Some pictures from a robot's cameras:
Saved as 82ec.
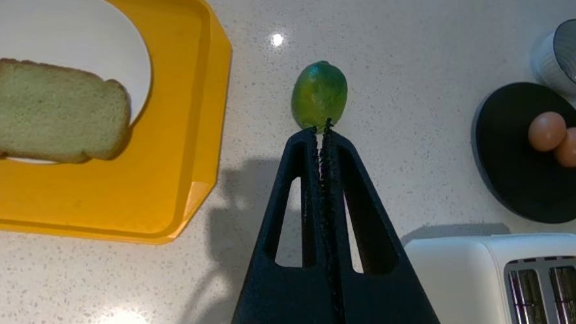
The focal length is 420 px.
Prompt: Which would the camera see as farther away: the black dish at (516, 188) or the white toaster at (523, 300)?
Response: The black dish, I'd say.

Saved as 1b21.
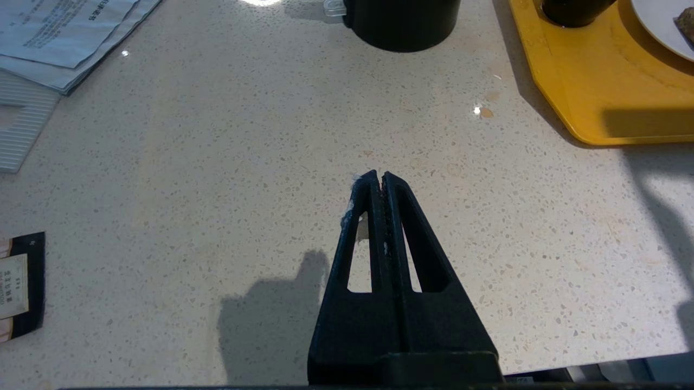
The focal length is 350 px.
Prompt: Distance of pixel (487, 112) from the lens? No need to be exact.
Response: 15 in from the camera.

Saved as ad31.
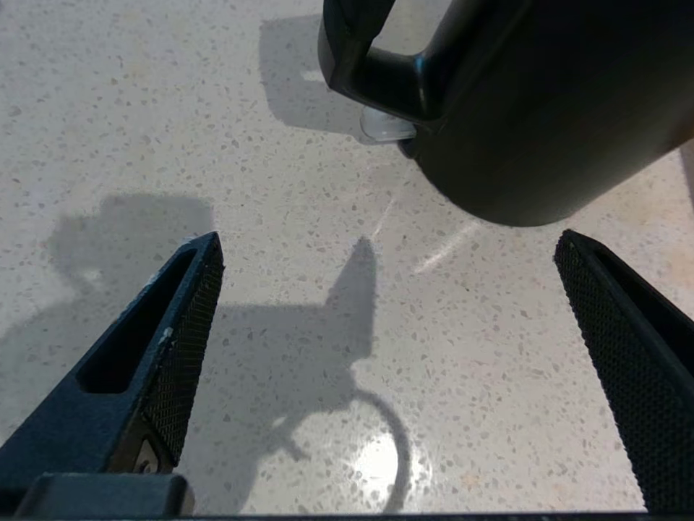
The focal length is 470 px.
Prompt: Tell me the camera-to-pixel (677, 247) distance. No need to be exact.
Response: 11 in.

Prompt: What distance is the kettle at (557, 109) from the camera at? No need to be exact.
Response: 7 in.

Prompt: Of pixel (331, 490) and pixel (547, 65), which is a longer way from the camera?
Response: Looks like pixel (331, 490).

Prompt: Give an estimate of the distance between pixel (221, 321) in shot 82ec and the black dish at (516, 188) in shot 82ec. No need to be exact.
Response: Close to 16 in.

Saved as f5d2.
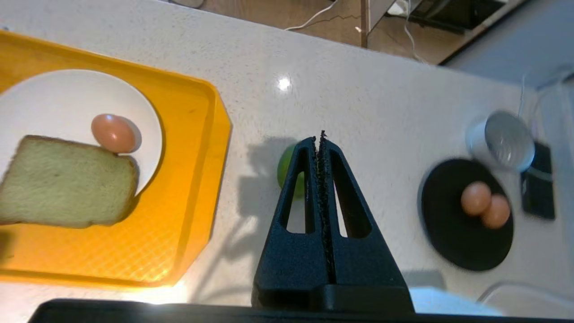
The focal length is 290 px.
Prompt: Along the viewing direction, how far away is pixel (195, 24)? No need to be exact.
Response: Its depth is about 18 in.

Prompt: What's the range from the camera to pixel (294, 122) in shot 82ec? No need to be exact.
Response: The depth is 20 in.

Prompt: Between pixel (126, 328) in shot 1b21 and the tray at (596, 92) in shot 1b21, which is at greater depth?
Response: That's the tray at (596, 92) in shot 1b21.

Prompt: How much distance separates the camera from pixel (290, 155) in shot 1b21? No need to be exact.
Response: Estimated at 14 in.

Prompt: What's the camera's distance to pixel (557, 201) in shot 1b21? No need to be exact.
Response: Depth: 13 in.

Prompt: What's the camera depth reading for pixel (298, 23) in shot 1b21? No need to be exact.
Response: 17 in, roughly.

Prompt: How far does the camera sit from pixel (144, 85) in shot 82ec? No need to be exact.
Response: 18 in from the camera.

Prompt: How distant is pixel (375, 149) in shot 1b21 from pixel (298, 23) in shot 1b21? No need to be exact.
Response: The distance is about 8 in.

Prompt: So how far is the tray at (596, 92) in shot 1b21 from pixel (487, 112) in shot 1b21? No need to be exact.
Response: I'd say 5 in.

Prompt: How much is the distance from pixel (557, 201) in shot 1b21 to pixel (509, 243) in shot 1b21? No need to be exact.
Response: Just about 3 in.

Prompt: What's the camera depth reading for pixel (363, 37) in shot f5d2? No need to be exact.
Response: Roughly 64 in.

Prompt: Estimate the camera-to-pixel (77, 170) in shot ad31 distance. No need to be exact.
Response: Around 10 in.

